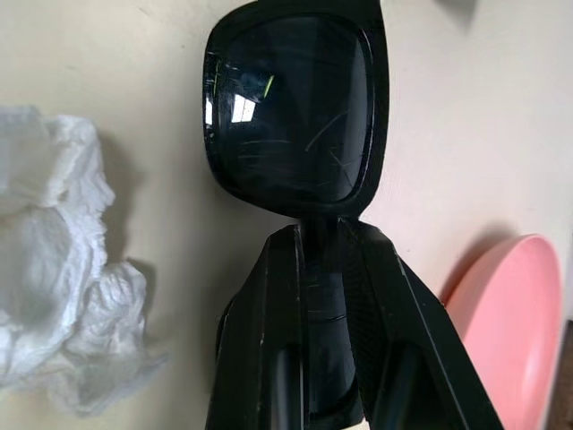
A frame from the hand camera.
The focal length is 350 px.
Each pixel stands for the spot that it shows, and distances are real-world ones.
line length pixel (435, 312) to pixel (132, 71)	88 mm
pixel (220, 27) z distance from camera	88 mm
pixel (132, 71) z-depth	88 mm
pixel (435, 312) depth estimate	66 mm
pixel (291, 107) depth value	93 mm
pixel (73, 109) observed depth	81 mm
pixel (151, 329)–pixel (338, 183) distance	66 mm
